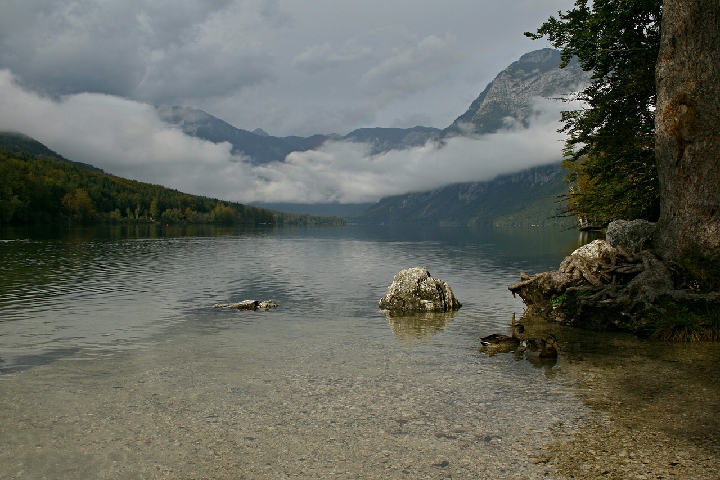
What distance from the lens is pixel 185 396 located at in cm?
1054

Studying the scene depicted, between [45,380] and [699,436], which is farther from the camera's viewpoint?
[45,380]

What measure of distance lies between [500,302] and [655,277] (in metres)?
10.8

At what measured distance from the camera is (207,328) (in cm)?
1970

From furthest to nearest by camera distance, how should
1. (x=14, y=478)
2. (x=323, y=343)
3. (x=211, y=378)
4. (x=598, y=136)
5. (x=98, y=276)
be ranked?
1. (x=98, y=276)
2. (x=598, y=136)
3. (x=323, y=343)
4. (x=211, y=378)
5. (x=14, y=478)

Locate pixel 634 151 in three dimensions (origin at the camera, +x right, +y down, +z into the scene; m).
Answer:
(13.57, -4.40, 23.62)

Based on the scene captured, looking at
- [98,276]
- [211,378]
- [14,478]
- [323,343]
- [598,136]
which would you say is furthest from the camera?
[98,276]

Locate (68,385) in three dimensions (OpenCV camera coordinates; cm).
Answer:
(-700, 351, 1149)

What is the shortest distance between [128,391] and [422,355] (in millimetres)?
7956

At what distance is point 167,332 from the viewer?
1900 centimetres

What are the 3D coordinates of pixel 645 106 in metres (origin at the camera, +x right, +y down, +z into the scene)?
(14.31, -6.68, 23.94)

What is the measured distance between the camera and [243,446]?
787 cm

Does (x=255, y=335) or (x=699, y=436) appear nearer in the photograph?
(x=699, y=436)

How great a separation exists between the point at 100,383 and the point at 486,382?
9350 millimetres

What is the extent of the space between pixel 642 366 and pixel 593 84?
19519mm

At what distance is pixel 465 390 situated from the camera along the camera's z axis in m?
10.7

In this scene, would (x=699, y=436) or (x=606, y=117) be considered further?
(x=606, y=117)

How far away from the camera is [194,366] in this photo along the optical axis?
524 inches

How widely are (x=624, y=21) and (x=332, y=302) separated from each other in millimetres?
20817

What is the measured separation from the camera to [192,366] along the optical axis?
1341 cm

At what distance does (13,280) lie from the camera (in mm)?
34281

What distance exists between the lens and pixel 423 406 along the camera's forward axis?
9.70m

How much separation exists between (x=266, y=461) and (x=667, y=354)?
39.4 feet
